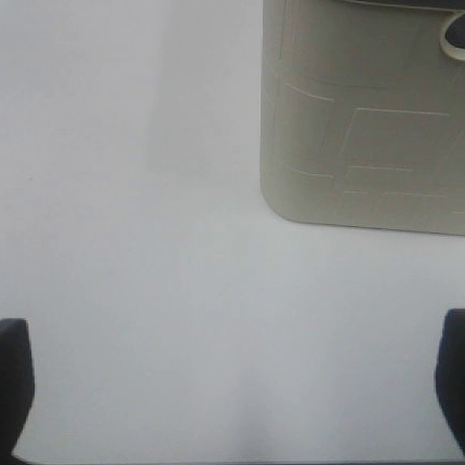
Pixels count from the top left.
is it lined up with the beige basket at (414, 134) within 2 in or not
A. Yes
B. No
B. No
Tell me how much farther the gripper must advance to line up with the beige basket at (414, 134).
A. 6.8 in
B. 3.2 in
A. 6.8 in
